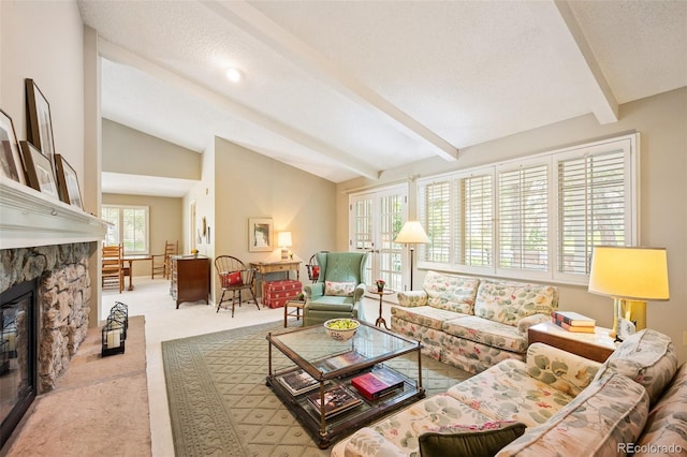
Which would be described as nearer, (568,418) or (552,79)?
(568,418)

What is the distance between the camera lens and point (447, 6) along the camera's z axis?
6.88 ft

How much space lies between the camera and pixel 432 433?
32.8 inches

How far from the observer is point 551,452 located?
71cm

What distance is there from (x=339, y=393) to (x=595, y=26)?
3.14 meters

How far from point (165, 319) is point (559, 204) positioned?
5.25 metres

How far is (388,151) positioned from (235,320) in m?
3.36

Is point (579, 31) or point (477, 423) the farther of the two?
point (579, 31)

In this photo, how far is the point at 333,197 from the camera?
6.57 metres

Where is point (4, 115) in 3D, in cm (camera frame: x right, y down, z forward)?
(-152, -51, 135)

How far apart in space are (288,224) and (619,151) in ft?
16.1

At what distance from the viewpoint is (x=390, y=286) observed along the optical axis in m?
5.34

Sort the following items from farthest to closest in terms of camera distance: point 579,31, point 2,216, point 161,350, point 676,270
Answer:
point 161,350, point 676,270, point 579,31, point 2,216

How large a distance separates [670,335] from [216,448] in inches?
141

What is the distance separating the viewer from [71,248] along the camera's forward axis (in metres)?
2.29

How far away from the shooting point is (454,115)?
11.0ft

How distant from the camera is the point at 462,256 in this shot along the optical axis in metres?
4.09

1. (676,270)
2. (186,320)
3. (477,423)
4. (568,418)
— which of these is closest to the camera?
(568,418)

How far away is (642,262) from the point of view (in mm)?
1784

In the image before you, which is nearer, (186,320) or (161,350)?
(161,350)

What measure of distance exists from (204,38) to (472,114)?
2819 mm

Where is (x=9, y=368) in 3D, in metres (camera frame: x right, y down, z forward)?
(-1.68, 0.70, 1.51)

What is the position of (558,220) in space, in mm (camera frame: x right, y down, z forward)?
(2260, -85, 3170)
